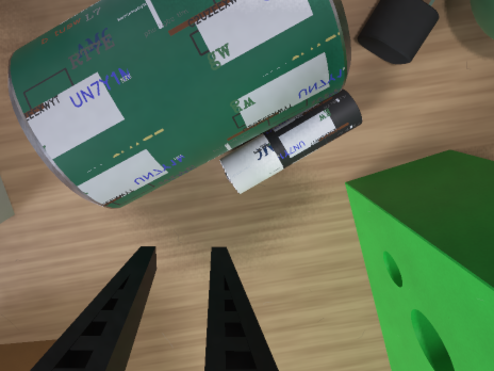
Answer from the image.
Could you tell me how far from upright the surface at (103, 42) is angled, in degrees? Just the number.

61

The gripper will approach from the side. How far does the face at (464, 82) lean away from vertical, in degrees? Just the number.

90

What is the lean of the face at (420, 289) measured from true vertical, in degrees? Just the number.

0

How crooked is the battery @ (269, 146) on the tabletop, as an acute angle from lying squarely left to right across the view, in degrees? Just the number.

30

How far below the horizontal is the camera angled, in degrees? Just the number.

73

